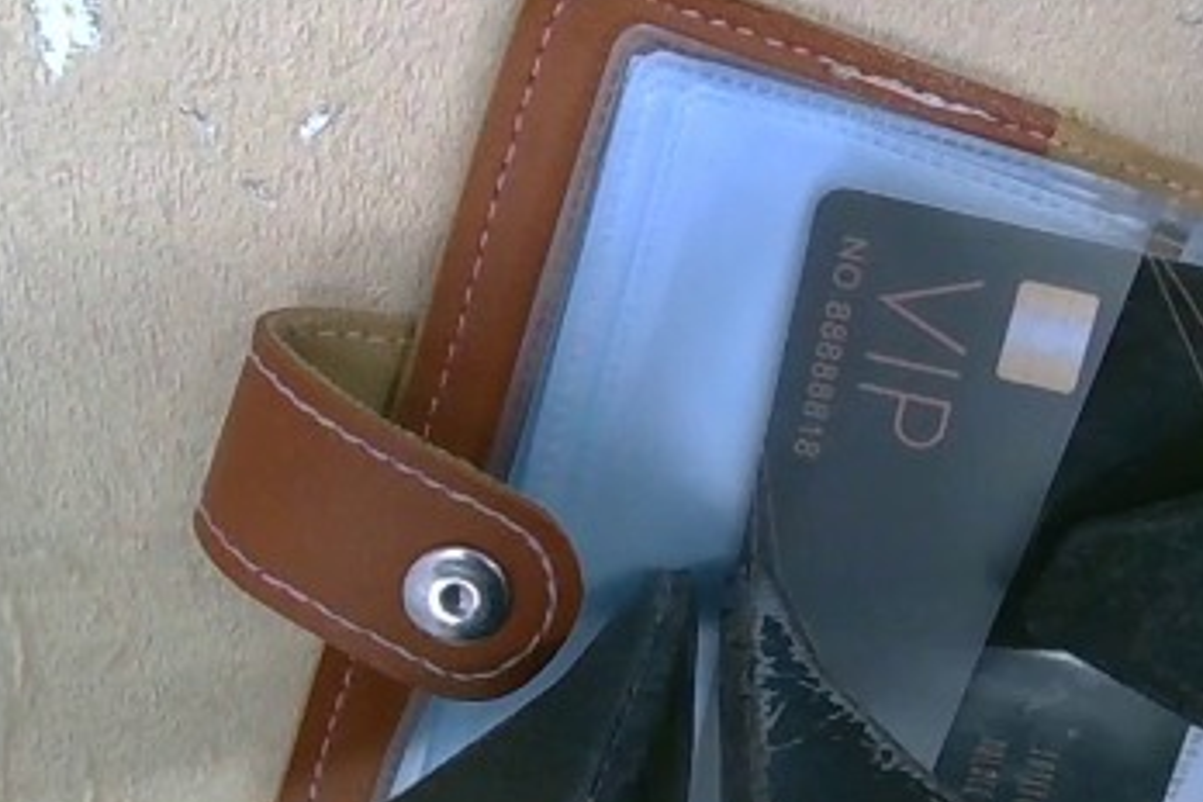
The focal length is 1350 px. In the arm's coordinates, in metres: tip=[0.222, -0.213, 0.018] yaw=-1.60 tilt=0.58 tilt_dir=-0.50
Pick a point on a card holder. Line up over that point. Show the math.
Card holder: at (568, 416)
Going straight down, the gripper lands at: (690, 562)
Gap right in the image ≈ -0.015 m
Gap up in the image ≈ 0.022 m
Image right, in the arm's axes = (cos(yaw), sin(yaw)) = (cos(-1.60), sin(-1.60)) = (-0.029, -1.000)
Image up, in the arm's axes = (-sin(yaw), cos(yaw)) = (1.000, -0.029)
Move = gap right × image right + gap up × image up = -0.015 × (-0.029, -1.000) + 0.022 × (1.000, -0.029) = (0.022, 0.014) m
Target = tip + move = (0.222, -0.213) + (0.022, 0.014) = (0.244, -0.199) m
Distance to move = √(0.022² + 0.014²) = 0.026 m
Lined up to begin with (within 0.02 m)? 0.026 ≥ 0.02, so no
